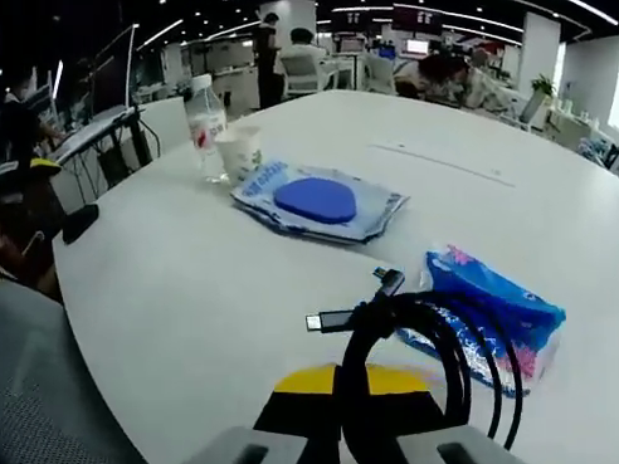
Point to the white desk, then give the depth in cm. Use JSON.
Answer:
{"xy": [194, 307], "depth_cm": 23.0}

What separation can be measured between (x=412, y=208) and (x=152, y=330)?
1.083ft

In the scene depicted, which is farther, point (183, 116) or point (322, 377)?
point (183, 116)

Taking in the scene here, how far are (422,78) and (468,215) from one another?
2.31m

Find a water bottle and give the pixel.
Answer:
[205,126]

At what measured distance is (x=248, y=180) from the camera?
0.36m

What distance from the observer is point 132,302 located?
23.8cm

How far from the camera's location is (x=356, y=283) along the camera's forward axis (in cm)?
23.7

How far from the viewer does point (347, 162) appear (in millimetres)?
440

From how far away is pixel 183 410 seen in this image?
0.15 metres

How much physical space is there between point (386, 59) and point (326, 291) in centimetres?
260.3

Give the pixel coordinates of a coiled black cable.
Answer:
(456,360)

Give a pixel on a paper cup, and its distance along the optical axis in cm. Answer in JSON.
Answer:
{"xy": [239, 154], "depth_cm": 35.6}

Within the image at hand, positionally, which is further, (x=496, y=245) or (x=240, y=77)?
(x=240, y=77)

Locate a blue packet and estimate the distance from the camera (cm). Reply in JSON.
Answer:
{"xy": [496, 320], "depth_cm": 15.7}

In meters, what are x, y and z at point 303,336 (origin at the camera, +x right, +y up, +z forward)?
(-0.006, -0.082, 0.200)

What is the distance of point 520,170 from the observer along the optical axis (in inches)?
16.50

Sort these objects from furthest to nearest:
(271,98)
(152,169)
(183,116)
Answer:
(271,98), (183,116), (152,169)

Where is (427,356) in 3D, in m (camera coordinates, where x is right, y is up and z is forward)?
(0.087, -0.095, 0.172)

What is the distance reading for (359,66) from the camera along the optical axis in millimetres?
3150

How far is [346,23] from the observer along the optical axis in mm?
2817

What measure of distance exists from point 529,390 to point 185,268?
350mm
